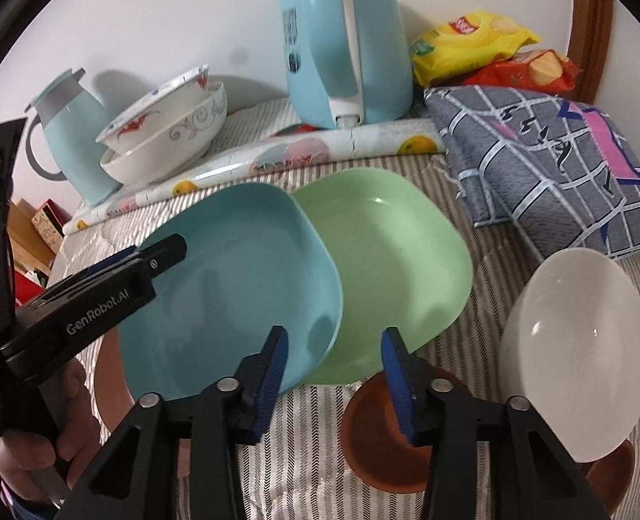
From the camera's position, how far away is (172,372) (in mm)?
140

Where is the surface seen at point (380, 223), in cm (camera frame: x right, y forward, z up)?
(4.7, 20.4, 2.8)

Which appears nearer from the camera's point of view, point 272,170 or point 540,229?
point 540,229

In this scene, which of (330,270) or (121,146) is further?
(121,146)

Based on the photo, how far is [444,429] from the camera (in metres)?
0.06

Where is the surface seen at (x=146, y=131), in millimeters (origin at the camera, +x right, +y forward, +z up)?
(-192, 227, 141)

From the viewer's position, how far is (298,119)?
1.028 ft

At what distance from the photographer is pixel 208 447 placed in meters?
0.05

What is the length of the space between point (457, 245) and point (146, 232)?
0.32 meters

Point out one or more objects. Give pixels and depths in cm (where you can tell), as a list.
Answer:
- grey checked towel (544, 160): 15.7 cm
- terracotta-brown bowl (382, 443): 12.1 cm
- plain white bowl (578, 360)
- blue plate (237, 281): 16.5 cm
- pale green plate (390, 269): 18.8 cm

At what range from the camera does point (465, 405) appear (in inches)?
2.46

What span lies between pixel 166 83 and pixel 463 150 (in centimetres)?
43.1

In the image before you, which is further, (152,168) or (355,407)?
(152,168)

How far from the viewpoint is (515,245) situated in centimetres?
17.4

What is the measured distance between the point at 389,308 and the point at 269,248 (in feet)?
0.29

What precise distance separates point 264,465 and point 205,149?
1.111 feet

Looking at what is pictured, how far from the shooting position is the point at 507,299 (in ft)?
0.51

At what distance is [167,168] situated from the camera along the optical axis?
0.863ft
